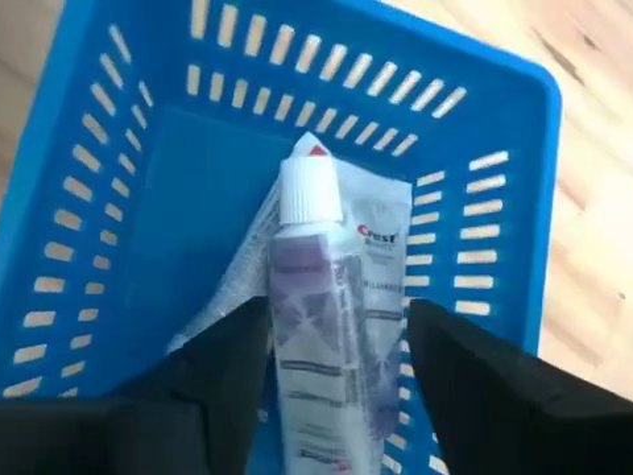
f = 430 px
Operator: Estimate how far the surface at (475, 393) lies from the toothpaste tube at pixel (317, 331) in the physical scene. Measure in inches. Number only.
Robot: 2.2
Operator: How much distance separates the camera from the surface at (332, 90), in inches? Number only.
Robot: 4.9
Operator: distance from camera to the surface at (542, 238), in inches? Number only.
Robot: 4.2
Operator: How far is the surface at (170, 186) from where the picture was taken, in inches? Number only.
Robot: 5.3
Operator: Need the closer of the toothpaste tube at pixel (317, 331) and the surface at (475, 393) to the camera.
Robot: surface at (475, 393)
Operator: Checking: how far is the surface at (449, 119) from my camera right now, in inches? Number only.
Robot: 5.0
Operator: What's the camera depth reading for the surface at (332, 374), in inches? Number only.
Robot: 4.8
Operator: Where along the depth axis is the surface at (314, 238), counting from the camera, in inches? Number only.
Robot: 4.8
